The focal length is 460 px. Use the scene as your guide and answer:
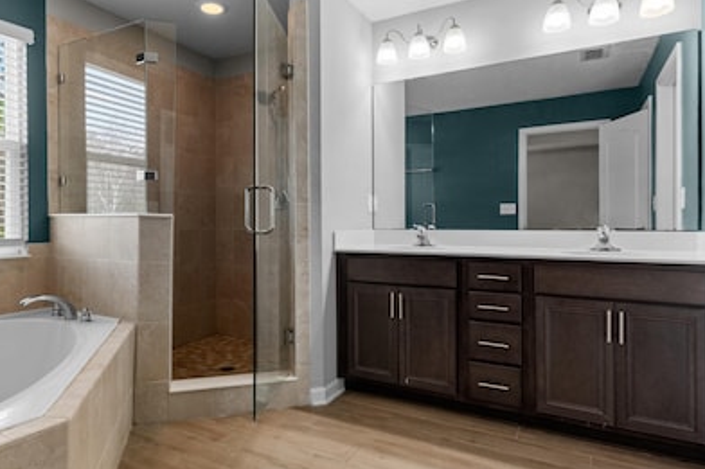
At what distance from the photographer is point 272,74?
2.35 metres

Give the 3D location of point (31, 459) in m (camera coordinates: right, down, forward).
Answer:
(-0.77, 0.54, 1.06)

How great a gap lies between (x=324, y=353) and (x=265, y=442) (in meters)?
0.66

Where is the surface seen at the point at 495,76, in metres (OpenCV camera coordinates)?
(0.84, -0.95, 2.84)

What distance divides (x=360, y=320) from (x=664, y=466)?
1.46 metres

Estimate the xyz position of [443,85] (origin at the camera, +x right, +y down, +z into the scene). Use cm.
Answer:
(56, -95, 298)

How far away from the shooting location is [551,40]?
2701mm

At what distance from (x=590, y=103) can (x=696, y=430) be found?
164 cm

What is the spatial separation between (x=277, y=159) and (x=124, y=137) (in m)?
1.00

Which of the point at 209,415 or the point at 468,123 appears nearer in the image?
the point at 209,415

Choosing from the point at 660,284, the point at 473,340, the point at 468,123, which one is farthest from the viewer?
the point at 468,123

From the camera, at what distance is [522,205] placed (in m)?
2.80

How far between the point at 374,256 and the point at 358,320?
1.28 feet

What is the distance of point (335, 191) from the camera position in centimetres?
273

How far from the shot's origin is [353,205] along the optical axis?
9.63ft

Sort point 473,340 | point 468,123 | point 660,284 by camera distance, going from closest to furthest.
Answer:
point 660,284 < point 473,340 < point 468,123

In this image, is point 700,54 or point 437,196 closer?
point 700,54

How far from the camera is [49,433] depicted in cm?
109

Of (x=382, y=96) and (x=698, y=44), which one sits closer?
(x=698, y=44)

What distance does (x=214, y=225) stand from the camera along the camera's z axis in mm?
3780

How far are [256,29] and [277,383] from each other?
1799 millimetres

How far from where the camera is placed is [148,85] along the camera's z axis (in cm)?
268

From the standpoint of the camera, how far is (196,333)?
11.8 feet
